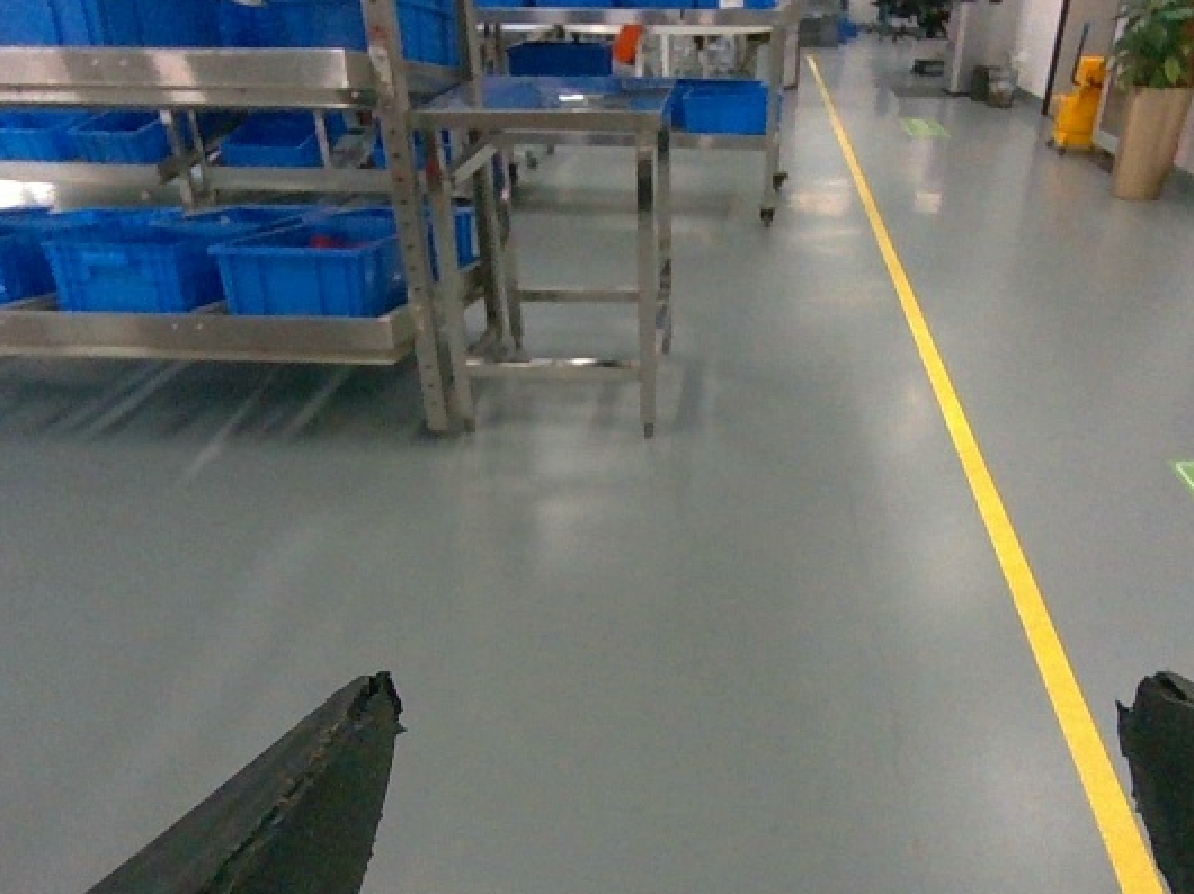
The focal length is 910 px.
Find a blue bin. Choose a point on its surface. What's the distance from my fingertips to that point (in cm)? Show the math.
Where the fingertips would meet: at (750, 702), depth ≈ 10.1 cm
Blue bin: at (332, 264), depth ≈ 199.2 cm
Forward = object depth - fingertip depth = 199.2 - 10.1 = 189.1 cm
Right of the fingertips ≈ -75.5 cm
Down from the fingertips ≈ -53.9 cm
Distance = sqrt(forward^2 + right^2 + down^2) = sqrt(189.1^2 + (-75.5)^2 + (-53.9)^2) = 210.6 cm
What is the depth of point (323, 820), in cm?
8.1
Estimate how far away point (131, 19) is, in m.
1.894
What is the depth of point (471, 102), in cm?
203.6
